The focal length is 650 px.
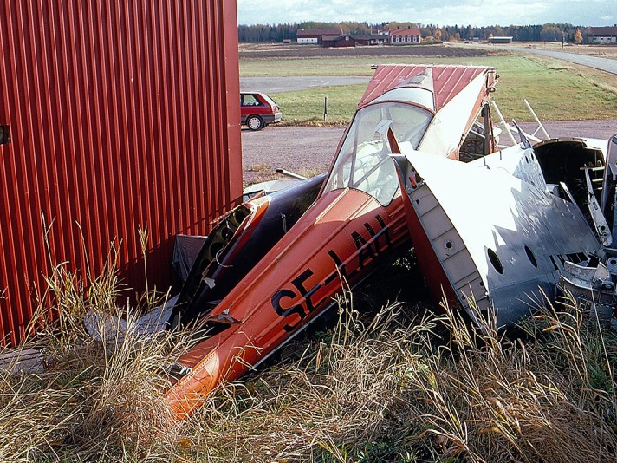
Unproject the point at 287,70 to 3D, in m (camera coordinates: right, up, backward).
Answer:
(-2.02, 15.33, -61.55)

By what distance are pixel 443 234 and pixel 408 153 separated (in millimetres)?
809

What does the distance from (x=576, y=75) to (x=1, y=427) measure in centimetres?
5041

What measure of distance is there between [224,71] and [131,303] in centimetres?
292

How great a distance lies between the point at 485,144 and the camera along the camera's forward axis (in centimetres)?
962

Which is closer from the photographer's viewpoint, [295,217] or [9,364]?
[9,364]

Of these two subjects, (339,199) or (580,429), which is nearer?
(580,429)

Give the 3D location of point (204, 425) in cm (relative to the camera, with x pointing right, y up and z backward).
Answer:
(-77, -143, -478)

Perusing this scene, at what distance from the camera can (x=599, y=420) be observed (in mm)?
4011

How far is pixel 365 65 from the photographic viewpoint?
66.5 metres

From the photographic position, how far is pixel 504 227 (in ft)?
19.6

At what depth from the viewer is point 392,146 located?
19.7 ft

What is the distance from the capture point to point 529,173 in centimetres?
737

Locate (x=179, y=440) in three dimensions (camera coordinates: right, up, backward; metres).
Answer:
(-0.90, -1.46, -4.51)

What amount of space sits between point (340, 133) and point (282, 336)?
17545mm

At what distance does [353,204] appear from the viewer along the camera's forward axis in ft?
21.2

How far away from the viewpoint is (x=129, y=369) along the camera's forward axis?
15.4 feet

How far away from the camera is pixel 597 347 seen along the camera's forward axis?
4.72 meters

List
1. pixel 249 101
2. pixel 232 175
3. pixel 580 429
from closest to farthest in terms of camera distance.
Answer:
pixel 580 429, pixel 232 175, pixel 249 101

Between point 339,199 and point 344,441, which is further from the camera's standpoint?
point 339,199

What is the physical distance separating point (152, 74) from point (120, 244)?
1889 mm

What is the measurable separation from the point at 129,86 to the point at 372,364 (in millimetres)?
3940

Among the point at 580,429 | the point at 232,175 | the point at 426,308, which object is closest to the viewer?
the point at 580,429
